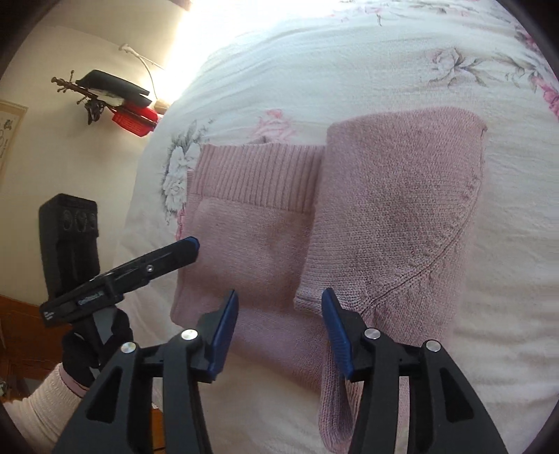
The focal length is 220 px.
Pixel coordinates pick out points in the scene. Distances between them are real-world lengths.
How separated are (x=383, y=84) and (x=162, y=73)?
97.51 inches

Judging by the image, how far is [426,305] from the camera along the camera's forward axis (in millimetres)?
111

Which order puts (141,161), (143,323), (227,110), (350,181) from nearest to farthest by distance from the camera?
(350,181), (227,110), (143,323), (141,161)

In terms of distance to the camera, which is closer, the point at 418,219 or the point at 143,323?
the point at 418,219

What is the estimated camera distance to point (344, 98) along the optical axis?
0.718 ft

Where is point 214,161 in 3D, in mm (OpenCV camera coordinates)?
(-91, -107, 277)

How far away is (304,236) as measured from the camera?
0.685 ft

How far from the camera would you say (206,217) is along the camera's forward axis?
0.898 ft

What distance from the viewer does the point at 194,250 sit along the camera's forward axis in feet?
0.515

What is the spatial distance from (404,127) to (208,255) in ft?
0.840

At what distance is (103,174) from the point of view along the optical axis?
58.74 inches

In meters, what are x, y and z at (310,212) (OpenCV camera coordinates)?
(0.030, -0.025, 0.208)

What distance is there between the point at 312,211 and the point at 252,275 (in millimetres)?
100

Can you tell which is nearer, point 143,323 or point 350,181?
point 350,181

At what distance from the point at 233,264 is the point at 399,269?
7.36 inches

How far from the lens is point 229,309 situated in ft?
0.318

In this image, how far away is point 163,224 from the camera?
383 mm
